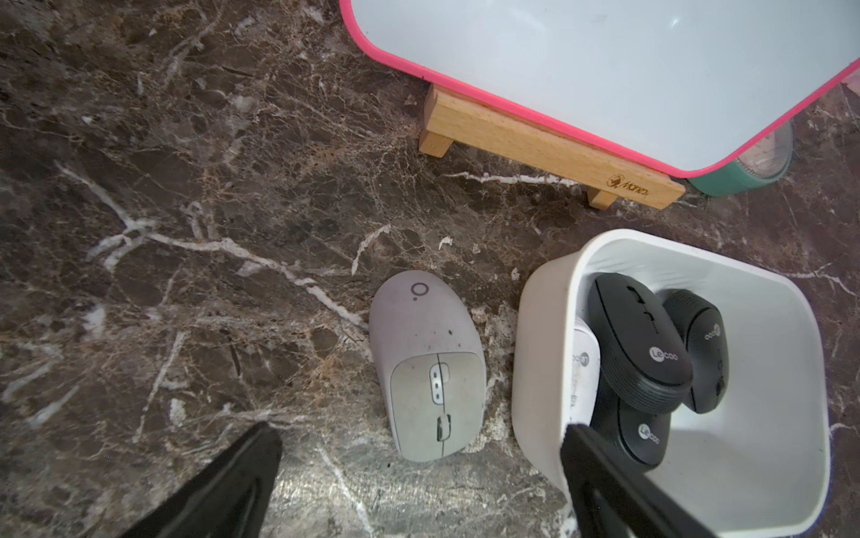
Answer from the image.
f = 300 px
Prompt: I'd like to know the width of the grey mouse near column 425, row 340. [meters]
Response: Best guess: 0.062 m.

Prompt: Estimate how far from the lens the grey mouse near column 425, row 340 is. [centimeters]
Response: Its depth is about 16.7 cm.

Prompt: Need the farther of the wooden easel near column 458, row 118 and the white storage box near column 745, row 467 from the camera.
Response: Probably the white storage box.

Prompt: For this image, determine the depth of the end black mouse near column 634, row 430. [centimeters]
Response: I'd estimate 20.9 cm.

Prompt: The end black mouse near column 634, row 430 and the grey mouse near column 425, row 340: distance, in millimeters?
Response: I'd say 167 mm.

